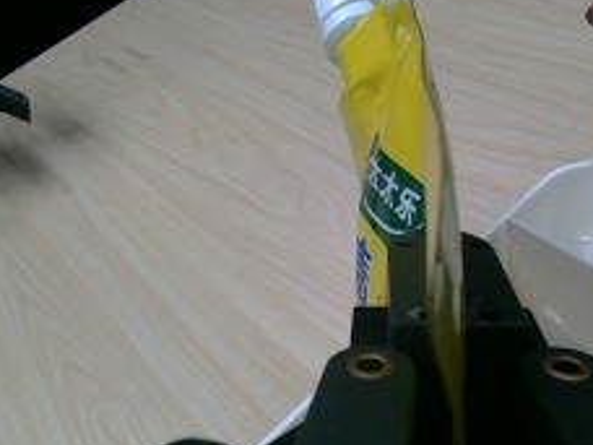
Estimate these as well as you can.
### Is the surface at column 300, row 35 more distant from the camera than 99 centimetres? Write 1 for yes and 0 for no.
0

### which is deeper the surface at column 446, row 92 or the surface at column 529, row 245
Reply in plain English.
Between the surface at column 446, row 92 and the surface at column 529, row 245, the more distant from the lens is the surface at column 446, row 92.

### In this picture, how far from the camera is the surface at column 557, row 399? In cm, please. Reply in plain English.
Measured from the camera, the surface at column 557, row 399 is 6 centimetres away.

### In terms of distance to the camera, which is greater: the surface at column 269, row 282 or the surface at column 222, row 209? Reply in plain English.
Of the two, the surface at column 269, row 282 and the surface at column 222, row 209, the farther is the surface at column 222, row 209.

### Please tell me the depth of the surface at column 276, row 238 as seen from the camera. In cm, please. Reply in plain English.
The depth at the surface at column 276, row 238 is 37 centimetres.

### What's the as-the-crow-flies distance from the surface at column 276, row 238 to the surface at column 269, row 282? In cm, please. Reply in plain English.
The direct distance between the surface at column 276, row 238 and the surface at column 269, row 282 works out to 3 centimetres.

